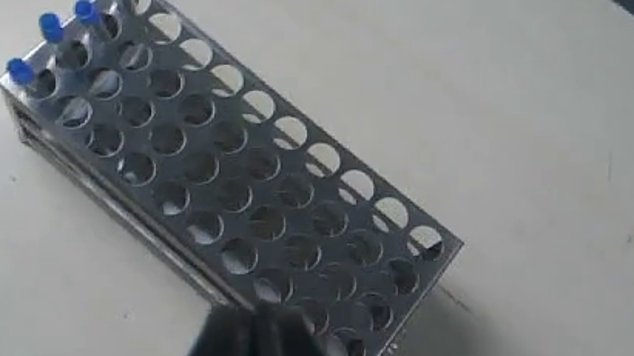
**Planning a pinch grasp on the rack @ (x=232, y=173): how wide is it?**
Around 12.3 cm.

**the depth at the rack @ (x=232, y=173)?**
Around 44.6 cm.

